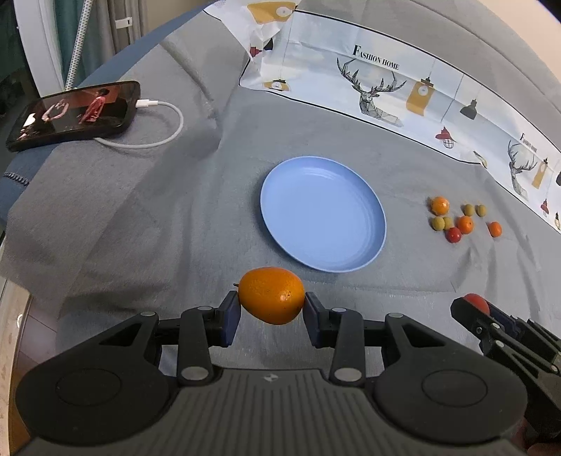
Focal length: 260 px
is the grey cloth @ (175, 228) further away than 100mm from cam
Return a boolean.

True

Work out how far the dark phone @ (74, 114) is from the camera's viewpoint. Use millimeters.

175mm

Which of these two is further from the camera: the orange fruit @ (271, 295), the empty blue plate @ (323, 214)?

The empty blue plate

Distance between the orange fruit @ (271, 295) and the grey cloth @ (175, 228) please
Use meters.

0.182m

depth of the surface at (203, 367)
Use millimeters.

61mm

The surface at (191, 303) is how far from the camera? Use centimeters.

28.3cm

